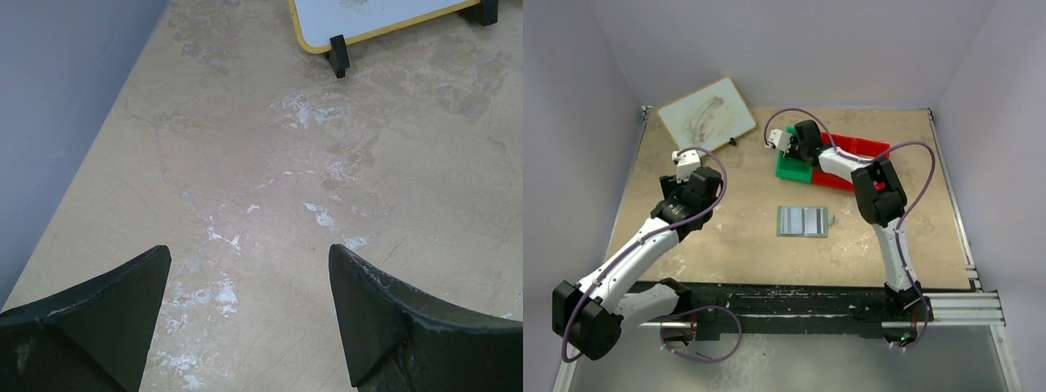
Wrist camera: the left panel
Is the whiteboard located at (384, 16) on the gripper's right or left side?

Right

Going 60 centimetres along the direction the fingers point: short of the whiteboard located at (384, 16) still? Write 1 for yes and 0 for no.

0

